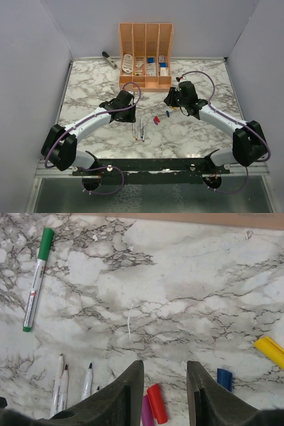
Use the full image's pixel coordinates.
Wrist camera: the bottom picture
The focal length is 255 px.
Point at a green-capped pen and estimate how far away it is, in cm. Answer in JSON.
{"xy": [36, 283], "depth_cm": 33.3}
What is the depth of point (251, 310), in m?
0.242
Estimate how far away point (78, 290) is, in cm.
31.8
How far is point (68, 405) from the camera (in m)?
0.322
